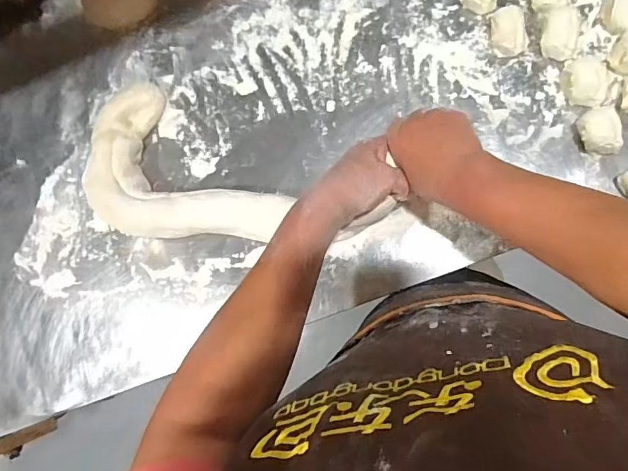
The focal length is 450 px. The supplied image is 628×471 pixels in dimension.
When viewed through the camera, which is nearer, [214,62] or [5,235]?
[214,62]

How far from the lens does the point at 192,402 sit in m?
0.328

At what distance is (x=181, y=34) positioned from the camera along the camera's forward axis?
615mm

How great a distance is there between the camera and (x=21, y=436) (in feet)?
2.852

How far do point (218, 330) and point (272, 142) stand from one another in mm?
289

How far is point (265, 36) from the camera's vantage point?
0.589 metres

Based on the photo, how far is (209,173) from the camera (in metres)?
0.607

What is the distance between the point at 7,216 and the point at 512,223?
654mm

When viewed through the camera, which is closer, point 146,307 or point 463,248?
point 463,248

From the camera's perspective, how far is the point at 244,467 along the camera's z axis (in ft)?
0.806

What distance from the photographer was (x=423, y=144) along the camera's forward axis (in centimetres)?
39.7

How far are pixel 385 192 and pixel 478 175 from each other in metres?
0.097

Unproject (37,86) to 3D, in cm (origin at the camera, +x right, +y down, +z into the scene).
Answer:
(-36.2, -20.0, 66.0)

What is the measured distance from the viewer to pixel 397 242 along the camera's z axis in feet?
1.766

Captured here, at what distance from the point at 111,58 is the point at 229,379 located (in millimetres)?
491

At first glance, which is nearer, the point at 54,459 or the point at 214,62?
the point at 214,62

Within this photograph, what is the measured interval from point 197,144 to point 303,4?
224 mm

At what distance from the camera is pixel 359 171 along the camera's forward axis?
1.376 feet

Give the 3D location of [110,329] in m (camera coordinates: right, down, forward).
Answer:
(-0.258, 0.122, 0.630)

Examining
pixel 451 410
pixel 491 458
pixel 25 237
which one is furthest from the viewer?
pixel 25 237

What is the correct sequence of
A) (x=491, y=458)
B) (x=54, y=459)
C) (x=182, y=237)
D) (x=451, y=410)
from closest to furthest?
(x=491, y=458) < (x=451, y=410) < (x=182, y=237) < (x=54, y=459)

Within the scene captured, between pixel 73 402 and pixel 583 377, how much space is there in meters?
0.631

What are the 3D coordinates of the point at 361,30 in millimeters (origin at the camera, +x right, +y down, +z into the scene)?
(63, -257, 561)
